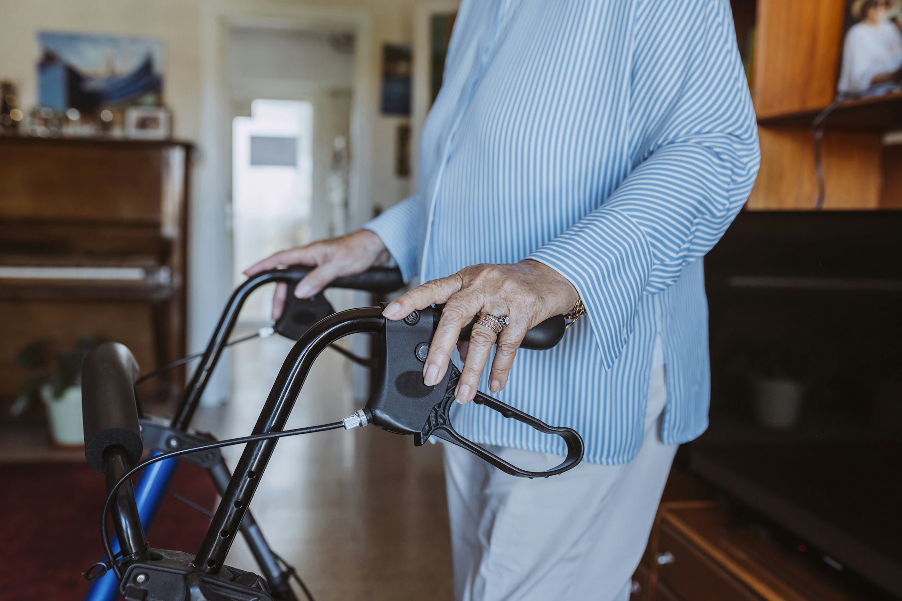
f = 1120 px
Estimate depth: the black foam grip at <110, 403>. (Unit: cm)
91.3 centimeters.
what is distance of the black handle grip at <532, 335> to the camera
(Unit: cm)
92.4 centimeters.
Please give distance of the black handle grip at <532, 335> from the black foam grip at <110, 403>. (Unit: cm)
34.8 centimeters.
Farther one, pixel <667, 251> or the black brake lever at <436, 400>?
Pixel <667, 251>.
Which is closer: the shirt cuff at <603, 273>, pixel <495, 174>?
The shirt cuff at <603, 273>.
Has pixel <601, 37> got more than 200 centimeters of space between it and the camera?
No.
